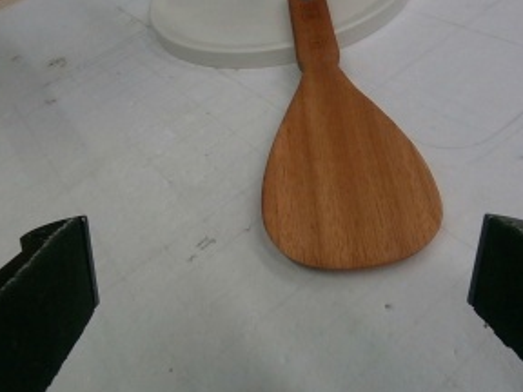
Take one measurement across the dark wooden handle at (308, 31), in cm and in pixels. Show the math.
Actual size: about 2.3 cm
Endpoints: (295, 34), (332, 28)
Size in the image = sqrt((332 - 295)^2 + (34 - 28)^2) = 37 px
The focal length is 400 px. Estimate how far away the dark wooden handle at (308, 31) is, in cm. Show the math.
Distance from the camera = focal length * actual size / size in the image = 400 * 2.3 / 37 = 24.9 cm
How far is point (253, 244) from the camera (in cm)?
17.8
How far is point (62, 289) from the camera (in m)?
0.078
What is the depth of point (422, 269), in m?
0.155
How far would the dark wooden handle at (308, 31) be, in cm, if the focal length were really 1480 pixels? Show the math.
Distance from the camera = focal length * actual size / size in the image = 1480 * 2.3 / 37 = 92.0 cm
